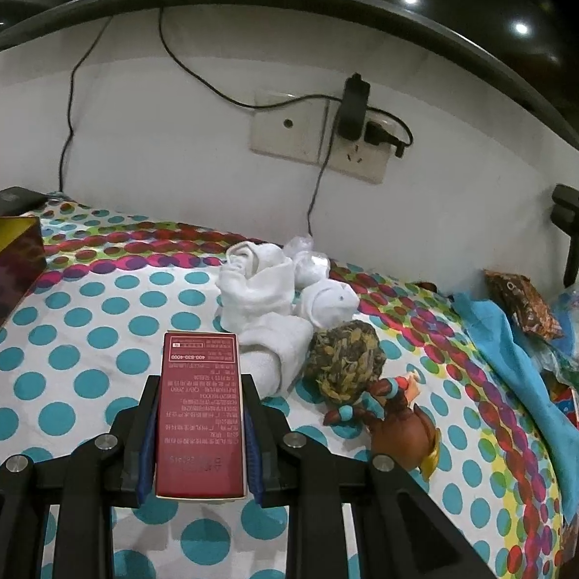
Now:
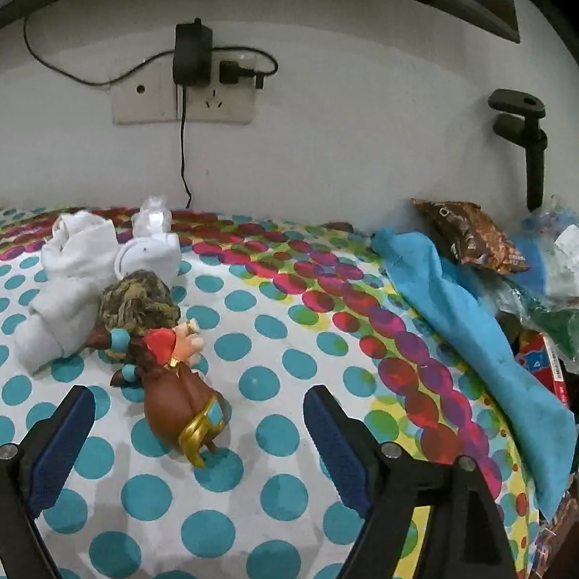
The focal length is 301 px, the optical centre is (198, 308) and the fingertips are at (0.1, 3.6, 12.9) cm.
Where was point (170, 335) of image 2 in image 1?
[405, 382]
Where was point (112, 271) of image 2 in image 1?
[301, 311]
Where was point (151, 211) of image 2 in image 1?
[312, 254]
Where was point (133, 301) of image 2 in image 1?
[373, 351]
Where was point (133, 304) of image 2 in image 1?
[373, 353]
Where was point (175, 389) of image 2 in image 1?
[421, 426]
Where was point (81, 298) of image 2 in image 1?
[306, 339]
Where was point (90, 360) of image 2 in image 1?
[293, 400]
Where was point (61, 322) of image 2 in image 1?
[290, 363]
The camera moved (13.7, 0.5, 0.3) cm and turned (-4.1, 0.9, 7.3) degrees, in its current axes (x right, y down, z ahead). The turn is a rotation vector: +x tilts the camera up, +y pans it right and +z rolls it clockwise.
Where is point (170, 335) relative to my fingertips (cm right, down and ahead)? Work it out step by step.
Same point in image 1: (405, 382)
Lens distortion: too large to triangulate
Depth ≈ 14.2 cm
Right of the camera = (x − centre x) × depth / focal length = (170 − 198) × 14.2 / 301 = -1.3 cm
Down from the camera = (y − centre y) × depth / focal length = (335 − 308) × 14.2 / 301 = 1.3 cm
From the fingertips = (right, down, depth) − fingertips = (-1.3, 1.3, 14.2) − (0.1, 3.6, 12.9) = (-1.4, -2.3, 1.3) cm
Between the fingers? no
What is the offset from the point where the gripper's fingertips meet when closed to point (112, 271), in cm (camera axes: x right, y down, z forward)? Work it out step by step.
Same point in image 1: (301, 311)
Lens distortion: small
Corrected for the turn = (301, 311) rotated by (4.1, -0.9, -7.3) degrees = (294, 277)
Disparity in x = 294 − 112 = 182 px
Pixels from centre = 294 − 198 = 96 px
Depth = (focal length × move right − pixels from centre × move ahead) / disparity = (301 × 13.7 − 96 × 0.3) / 182 = (4123.7 − 28.8) / 182 = 4094.9 / 182 = 22.5 cm
Right of the camera ≈ -6.7 cm
Down from the camera ≈ -2.9 cm
From the fingertips = (right, down, depth) − fingertips = (-6.7, -2.9, 22.5) − (0.1, 3.6, 12.9) = (-6.8, -6.5, 9.6) cm
Between the fingers? no
